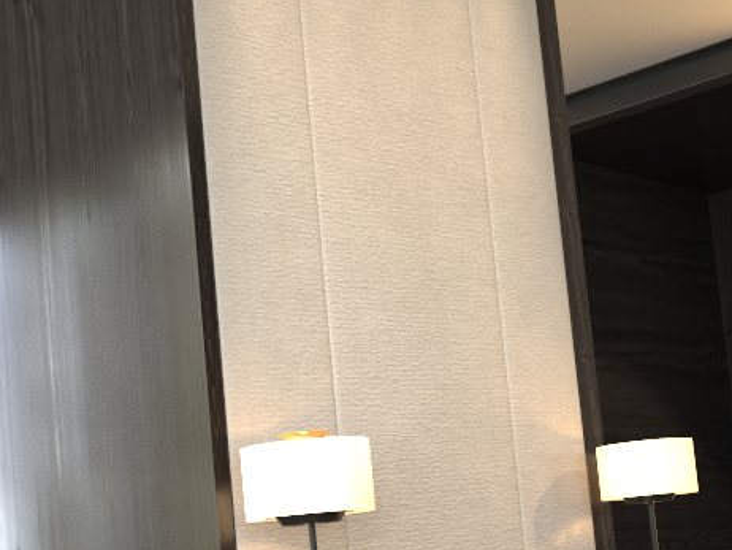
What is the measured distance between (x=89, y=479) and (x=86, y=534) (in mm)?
181

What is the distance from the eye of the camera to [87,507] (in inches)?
179

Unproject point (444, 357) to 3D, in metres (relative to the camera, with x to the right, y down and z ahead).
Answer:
(0.29, 0.30, 5.09)

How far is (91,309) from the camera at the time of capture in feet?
15.1

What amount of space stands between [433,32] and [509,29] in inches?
20.4

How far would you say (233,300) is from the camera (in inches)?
173

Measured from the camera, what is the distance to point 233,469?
424 centimetres

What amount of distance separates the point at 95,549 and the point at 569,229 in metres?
2.44

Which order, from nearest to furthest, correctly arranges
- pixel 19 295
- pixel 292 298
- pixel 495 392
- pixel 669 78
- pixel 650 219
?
pixel 292 298 → pixel 19 295 → pixel 495 392 → pixel 669 78 → pixel 650 219

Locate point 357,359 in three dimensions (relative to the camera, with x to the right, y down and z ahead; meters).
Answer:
(-0.03, 0.28, 4.74)

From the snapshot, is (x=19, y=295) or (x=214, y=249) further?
(x=19, y=295)

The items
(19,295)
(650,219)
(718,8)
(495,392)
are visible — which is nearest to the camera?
(19,295)

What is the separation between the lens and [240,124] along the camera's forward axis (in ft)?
15.0

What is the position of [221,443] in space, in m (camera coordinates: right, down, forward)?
(-0.44, 0.51, 4.21)

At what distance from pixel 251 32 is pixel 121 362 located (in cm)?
116

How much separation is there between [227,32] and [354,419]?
4.33 feet

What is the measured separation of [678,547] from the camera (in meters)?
11.8

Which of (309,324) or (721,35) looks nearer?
(309,324)

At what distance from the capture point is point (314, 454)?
3.87 metres

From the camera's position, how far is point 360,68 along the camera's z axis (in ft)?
16.6

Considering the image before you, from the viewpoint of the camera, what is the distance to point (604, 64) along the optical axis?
34.0ft

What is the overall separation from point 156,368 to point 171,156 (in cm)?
66

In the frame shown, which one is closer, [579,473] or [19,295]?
[19,295]
